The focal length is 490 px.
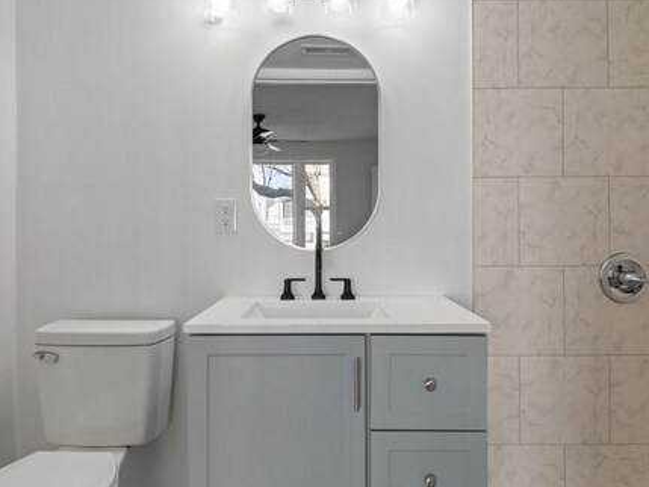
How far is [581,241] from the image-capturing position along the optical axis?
5.75 ft

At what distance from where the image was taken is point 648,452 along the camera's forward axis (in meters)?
1.75

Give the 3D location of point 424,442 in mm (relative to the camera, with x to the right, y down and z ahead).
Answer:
(256, 513, 1264)

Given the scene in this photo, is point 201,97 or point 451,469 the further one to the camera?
point 201,97

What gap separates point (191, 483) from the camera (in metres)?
1.25

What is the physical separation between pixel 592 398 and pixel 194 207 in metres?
1.57

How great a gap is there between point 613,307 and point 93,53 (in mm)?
2076

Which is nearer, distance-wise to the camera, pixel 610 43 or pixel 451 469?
pixel 451 469

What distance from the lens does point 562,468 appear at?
1744mm

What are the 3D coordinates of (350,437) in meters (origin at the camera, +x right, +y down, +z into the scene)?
(0.07, 0.50, 1.27)

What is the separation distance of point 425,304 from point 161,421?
38.9 inches

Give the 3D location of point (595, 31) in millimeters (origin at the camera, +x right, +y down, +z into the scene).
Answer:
(953, -749, 1745)

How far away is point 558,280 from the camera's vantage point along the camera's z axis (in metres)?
1.75

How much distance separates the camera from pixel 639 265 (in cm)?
174

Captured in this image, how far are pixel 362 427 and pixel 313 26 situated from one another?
1.36m

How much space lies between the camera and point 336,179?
178 cm

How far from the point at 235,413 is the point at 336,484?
1.05 feet

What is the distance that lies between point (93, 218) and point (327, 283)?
892mm

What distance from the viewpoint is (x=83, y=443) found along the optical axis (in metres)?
1.57

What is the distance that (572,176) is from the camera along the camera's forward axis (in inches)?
68.8
